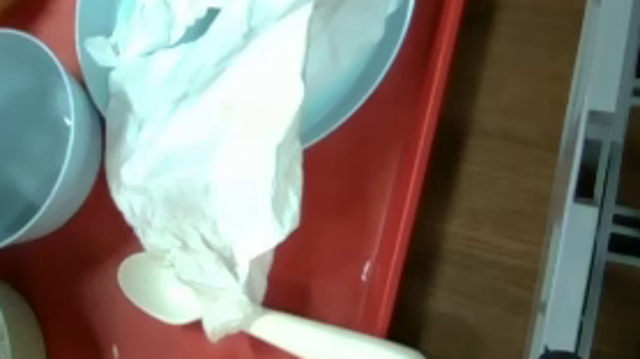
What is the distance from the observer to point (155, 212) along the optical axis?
0.35m

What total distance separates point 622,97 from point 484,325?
12.9cm

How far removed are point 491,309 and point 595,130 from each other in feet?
0.39

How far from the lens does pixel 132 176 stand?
354mm

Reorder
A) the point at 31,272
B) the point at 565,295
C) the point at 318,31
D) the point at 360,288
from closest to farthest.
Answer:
the point at 565,295
the point at 318,31
the point at 360,288
the point at 31,272

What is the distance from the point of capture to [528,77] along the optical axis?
0.34m

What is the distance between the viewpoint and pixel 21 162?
0.41 meters

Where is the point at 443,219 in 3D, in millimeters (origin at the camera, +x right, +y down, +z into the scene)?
(54, 17, 345)

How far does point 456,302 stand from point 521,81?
102 millimetres

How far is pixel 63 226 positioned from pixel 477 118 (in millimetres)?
222

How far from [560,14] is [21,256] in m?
0.30

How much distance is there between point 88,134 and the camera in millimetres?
371

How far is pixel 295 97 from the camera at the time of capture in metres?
0.31

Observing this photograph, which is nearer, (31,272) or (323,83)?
(323,83)

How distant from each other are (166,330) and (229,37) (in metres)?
0.15

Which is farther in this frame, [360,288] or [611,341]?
[360,288]

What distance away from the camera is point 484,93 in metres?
0.35

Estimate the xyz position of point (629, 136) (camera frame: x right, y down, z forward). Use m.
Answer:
(0.127, -0.018, 0.325)

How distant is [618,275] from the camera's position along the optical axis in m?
0.32

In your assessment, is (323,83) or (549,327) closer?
(549,327)

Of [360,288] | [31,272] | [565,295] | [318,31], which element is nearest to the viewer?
[565,295]

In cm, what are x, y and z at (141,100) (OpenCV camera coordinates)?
(-9.1, -4.0, 37.3)

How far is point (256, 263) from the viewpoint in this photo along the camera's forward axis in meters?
0.33
